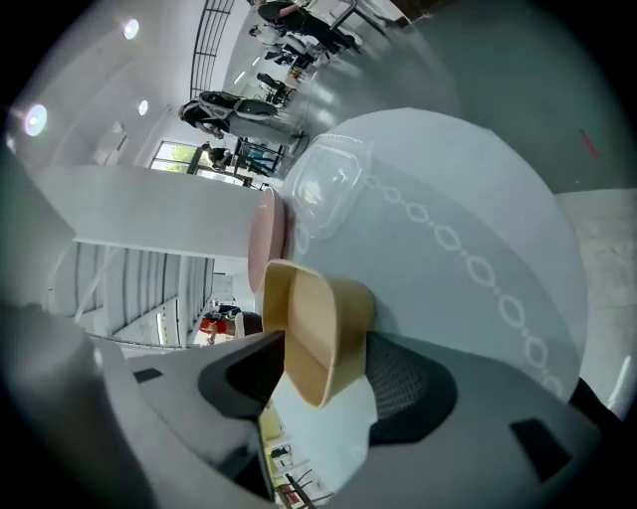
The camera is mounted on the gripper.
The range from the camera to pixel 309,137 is 1.40 m.
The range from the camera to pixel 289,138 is 1.48 m.
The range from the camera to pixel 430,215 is 0.08 m.
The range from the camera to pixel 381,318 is 0.11 m.
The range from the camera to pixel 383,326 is 0.11 m.
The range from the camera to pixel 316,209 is 0.20 m.
